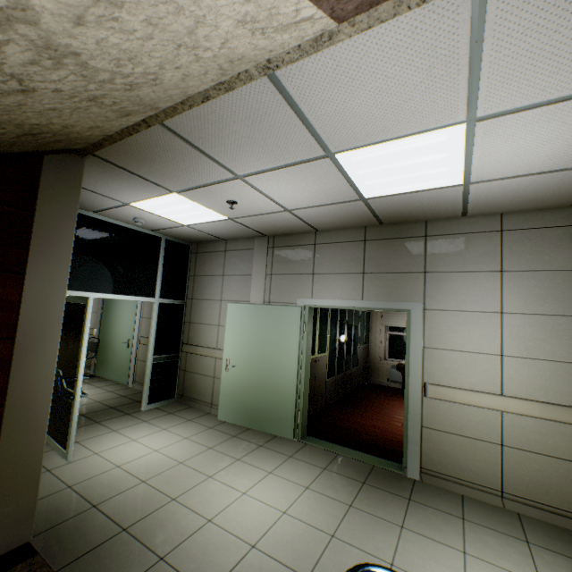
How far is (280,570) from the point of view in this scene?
2.16m

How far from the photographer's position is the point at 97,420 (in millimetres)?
4656

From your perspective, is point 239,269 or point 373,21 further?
point 239,269

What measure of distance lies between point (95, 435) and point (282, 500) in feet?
9.68

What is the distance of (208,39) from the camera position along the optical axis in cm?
111

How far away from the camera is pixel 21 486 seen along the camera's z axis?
7.31 feet

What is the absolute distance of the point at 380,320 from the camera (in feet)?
29.0

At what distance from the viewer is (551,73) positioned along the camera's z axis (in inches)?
59.8

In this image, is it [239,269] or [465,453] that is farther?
[239,269]

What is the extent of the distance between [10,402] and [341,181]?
11.0 ft

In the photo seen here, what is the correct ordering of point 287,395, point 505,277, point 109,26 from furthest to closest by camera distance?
point 287,395, point 505,277, point 109,26

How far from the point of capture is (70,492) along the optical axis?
2.87 m

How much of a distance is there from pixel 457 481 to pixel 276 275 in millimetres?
3662

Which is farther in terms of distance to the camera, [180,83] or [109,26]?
[180,83]

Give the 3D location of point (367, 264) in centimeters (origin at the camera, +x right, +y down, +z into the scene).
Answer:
(120, -32, 418)

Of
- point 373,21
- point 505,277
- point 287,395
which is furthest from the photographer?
point 287,395

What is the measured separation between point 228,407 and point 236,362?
0.78 meters

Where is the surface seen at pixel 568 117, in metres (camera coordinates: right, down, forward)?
(1.80, -1.07, 1.82)

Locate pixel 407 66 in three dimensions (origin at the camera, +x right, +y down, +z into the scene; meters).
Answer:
(0.65, -1.18, 1.54)

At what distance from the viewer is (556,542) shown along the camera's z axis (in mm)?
2633

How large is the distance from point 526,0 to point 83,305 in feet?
15.2

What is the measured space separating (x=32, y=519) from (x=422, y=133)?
426 cm

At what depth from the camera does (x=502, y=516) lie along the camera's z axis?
296 centimetres
